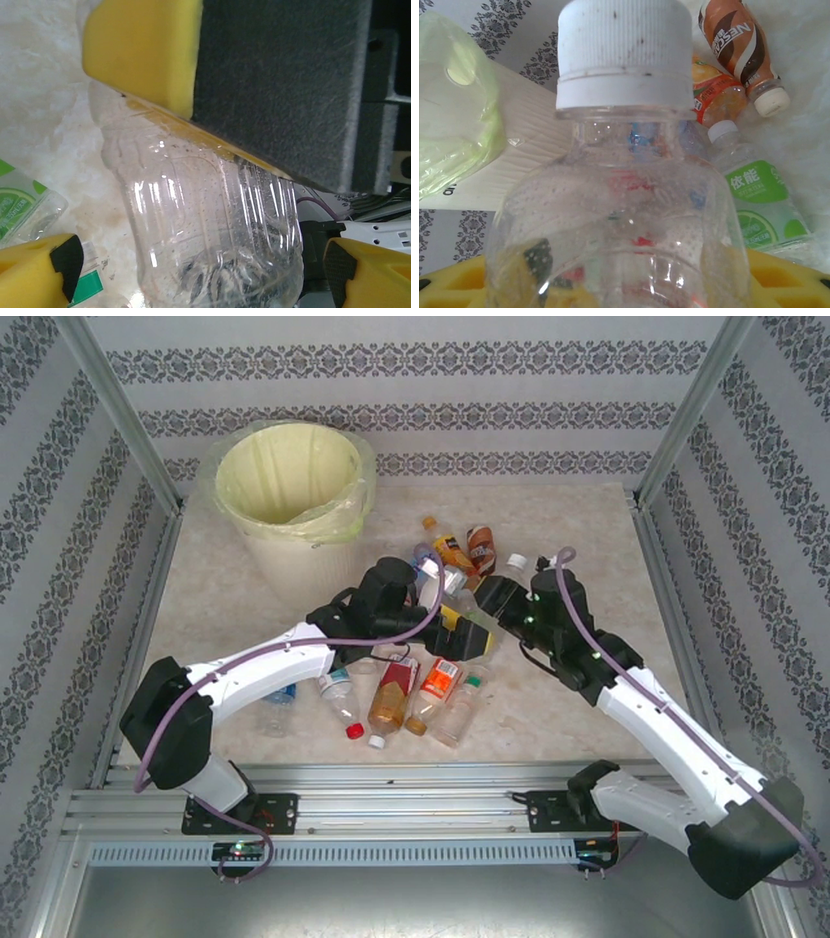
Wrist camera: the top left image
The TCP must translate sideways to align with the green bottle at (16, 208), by 15.0 cm left.
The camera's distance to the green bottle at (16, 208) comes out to 20.1 cm.
